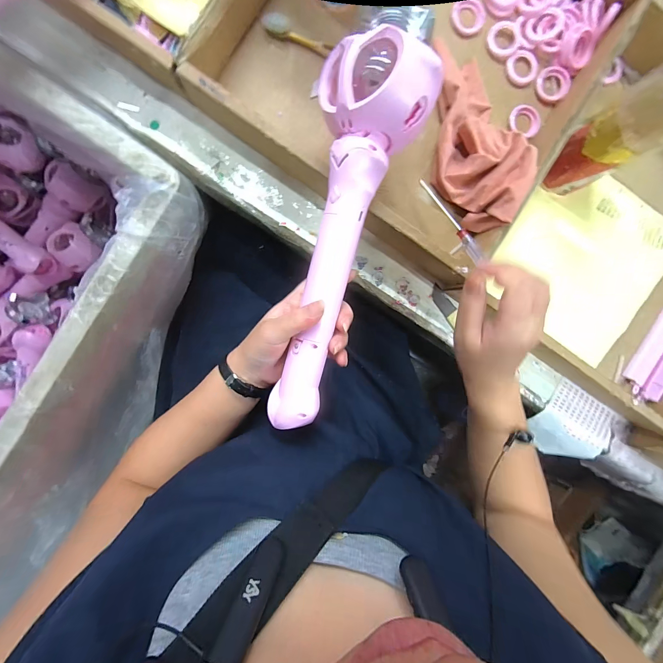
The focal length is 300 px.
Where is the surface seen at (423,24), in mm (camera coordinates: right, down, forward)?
(72, -239, 235)

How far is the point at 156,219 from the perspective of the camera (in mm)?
310

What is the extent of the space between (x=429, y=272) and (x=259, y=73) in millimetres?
287

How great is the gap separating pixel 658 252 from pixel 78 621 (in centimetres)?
62.2

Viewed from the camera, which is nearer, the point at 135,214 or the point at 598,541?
the point at 135,214

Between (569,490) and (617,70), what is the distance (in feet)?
2.648

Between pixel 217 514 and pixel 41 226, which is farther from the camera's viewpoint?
pixel 41 226

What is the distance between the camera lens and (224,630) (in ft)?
0.505

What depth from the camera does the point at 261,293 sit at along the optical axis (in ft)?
1.420

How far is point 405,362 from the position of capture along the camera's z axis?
518mm

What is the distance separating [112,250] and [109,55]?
19.8 cm

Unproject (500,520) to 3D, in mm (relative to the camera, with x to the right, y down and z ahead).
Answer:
(168, 187, 299)

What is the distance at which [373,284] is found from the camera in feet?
1.191

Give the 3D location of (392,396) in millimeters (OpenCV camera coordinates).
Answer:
(96, 100, 469)

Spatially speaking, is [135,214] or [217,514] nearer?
[217,514]

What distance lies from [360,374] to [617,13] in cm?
51.0

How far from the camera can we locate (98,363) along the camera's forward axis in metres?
0.378

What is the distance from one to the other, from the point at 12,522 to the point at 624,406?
0.748 metres

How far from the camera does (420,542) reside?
8.68 inches

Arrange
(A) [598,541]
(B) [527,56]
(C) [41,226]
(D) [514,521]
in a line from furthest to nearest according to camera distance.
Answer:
1. (A) [598,541]
2. (C) [41,226]
3. (B) [527,56]
4. (D) [514,521]

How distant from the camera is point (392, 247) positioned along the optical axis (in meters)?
0.362

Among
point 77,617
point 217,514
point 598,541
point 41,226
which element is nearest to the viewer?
point 77,617

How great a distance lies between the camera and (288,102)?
1.090 feet
